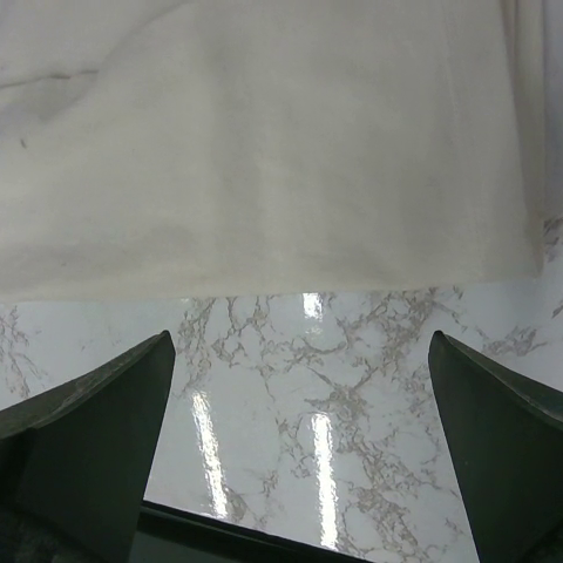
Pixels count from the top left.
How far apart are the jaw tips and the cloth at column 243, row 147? approx. 105 millimeters
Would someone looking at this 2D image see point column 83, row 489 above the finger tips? no
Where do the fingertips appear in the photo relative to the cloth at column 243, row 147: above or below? below
